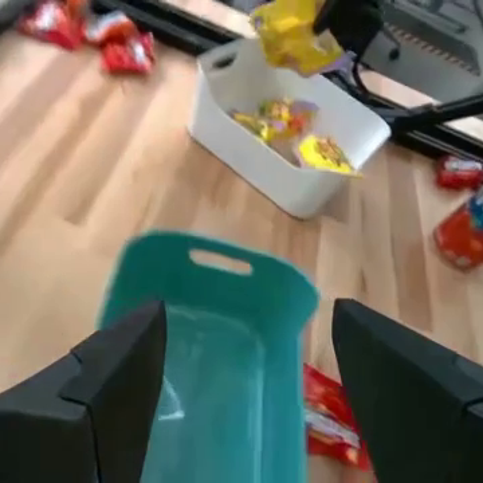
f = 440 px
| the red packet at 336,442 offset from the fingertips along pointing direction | 6 in |
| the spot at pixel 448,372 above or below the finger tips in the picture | below |
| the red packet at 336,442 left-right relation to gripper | right |
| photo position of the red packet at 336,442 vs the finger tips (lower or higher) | lower |
